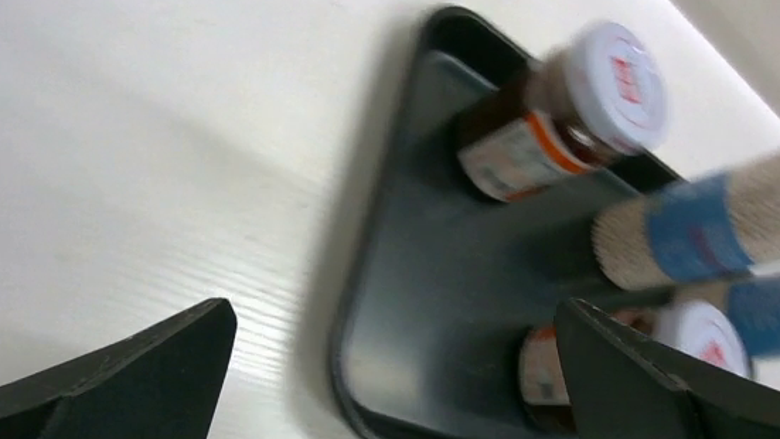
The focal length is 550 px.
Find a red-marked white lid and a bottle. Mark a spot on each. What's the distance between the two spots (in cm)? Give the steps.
Red-marked white lid: pixel (613, 80), depth ≈ 24.4 cm
Bottle: pixel (572, 113), depth ≈ 24.7 cm
Offset in the image plane ≈ 2.3 cm
Depth offset = 24.7 − 24.4 = 0.3 cm
Total distance = √(offset in the image plane² + depth offset²) = √(2.3² + 0.3²) = 2.3 cm
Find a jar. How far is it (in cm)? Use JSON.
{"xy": [695, 327], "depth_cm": 24.0}
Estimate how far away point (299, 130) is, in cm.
25.7
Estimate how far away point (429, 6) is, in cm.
32.6
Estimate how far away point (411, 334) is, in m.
0.268
